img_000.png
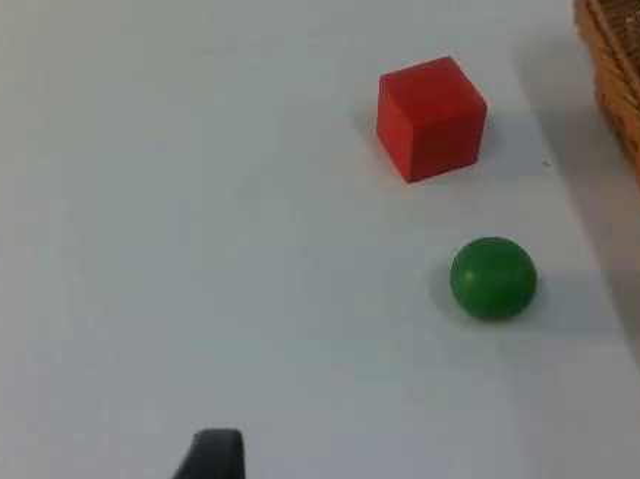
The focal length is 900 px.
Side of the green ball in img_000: right.
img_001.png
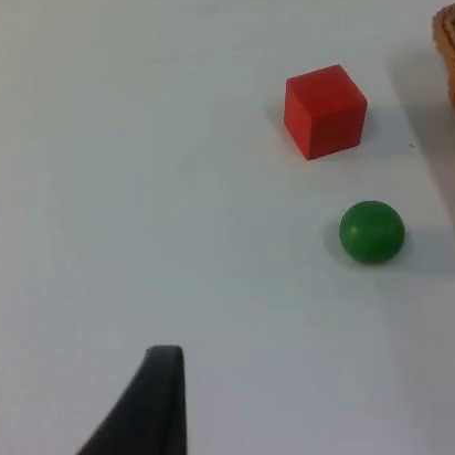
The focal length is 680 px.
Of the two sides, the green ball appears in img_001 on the right.
